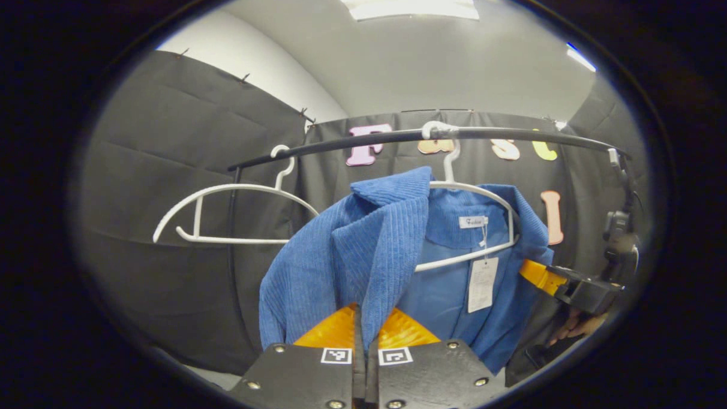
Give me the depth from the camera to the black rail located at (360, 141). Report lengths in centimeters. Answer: approximately 27.6 cm
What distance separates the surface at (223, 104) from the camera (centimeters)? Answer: approximately 73.9 cm
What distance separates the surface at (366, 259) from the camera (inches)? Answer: approximately 5.6 in
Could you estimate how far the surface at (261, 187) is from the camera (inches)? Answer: approximately 11.8 in
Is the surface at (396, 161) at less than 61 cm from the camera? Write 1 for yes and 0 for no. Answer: 0
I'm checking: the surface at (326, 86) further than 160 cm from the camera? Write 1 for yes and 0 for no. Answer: 1
